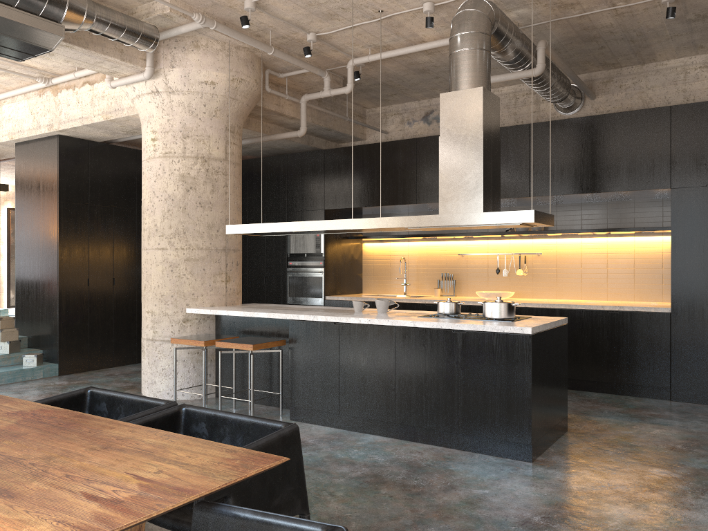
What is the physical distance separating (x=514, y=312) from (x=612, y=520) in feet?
5.94

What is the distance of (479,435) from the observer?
14.7ft

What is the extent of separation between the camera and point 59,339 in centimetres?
767

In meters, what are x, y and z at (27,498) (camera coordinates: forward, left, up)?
(1.65, 0.88, -0.63)

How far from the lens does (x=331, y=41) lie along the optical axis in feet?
21.7

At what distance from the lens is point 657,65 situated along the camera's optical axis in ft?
23.8

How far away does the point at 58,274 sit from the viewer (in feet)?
25.1

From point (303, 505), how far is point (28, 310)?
22.4 ft

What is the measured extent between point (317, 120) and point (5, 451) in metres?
6.90

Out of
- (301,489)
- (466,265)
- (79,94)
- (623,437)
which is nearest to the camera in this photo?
(301,489)

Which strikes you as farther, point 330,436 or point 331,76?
point 331,76

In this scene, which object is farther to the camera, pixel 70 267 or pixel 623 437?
pixel 70 267

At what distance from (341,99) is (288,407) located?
4.84 meters

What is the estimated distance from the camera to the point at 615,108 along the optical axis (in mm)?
7513

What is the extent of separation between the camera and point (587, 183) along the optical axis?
22.0 feet

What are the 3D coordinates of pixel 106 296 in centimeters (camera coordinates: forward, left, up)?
(822, 331, -41)

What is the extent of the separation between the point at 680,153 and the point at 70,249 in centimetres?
715

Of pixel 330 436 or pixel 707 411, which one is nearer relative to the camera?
pixel 330 436

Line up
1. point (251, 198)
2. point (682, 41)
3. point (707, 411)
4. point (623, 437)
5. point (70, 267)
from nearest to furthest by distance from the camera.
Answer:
point (623, 437)
point (707, 411)
point (682, 41)
point (70, 267)
point (251, 198)

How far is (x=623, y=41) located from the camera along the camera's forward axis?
260 inches

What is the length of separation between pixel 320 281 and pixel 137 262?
8.47 feet

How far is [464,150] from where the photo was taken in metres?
4.86

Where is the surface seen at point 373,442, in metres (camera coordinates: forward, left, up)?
(4.78, -0.15, -1.38)
